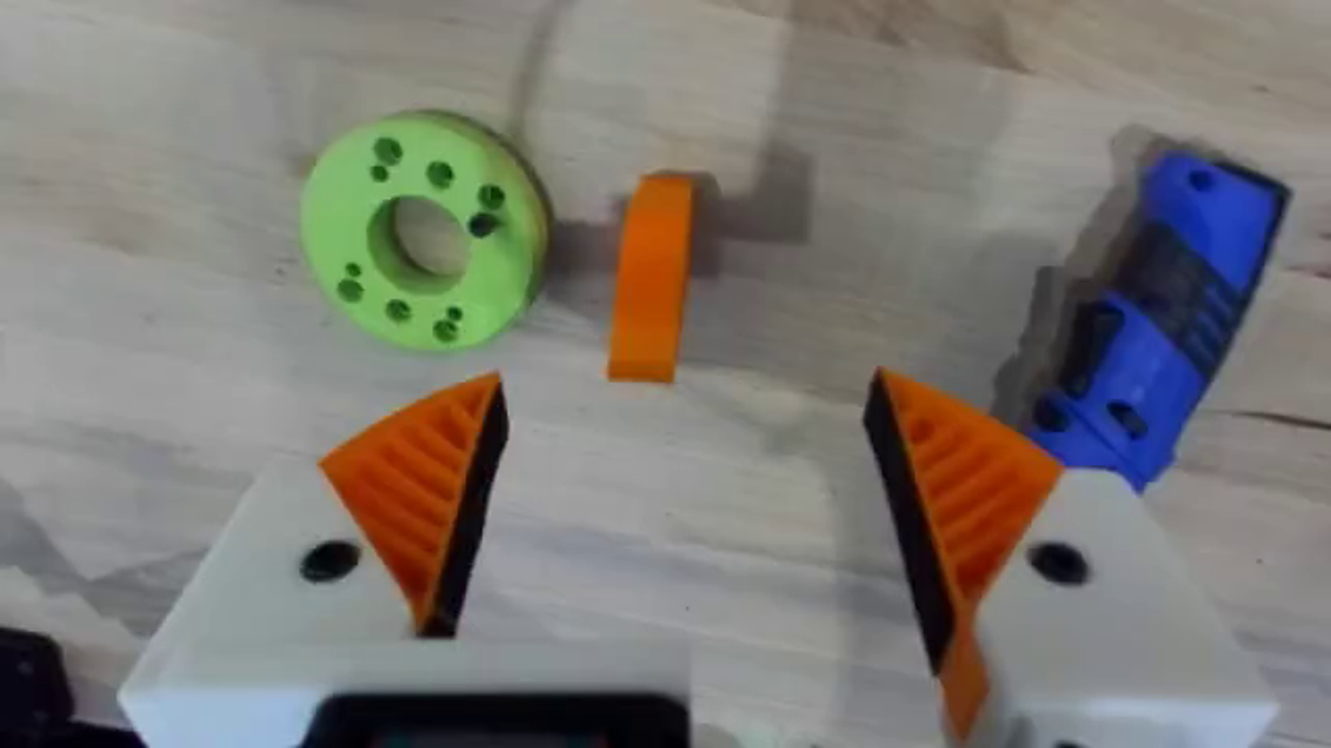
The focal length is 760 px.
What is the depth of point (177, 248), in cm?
30.8
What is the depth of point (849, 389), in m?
0.316
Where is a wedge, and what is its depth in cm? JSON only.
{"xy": [656, 271], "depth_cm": 23.0}
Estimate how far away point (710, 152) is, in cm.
27.8
